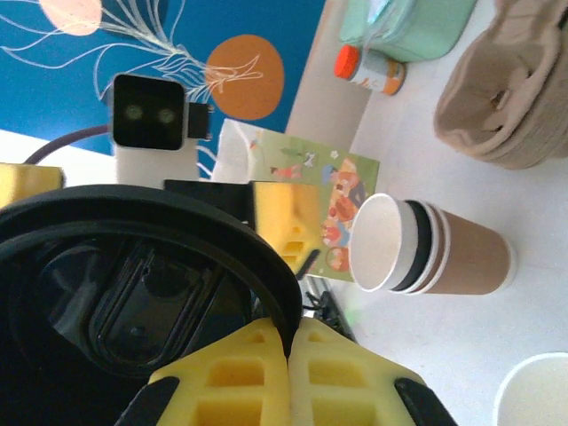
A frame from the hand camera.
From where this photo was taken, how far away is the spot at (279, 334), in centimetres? Around 8.2 cm.
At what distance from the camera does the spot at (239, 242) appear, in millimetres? The spot at (239, 242) sits about 74 mm away.
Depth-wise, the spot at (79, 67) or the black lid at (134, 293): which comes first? Going with the black lid at (134, 293).
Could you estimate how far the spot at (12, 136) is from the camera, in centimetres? The camera is 66.4 cm from the spot at (12, 136).
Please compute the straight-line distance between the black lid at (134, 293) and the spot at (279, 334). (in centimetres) It comes to 3.9 cm.
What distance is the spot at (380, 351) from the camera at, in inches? About 18.9 in from the camera.
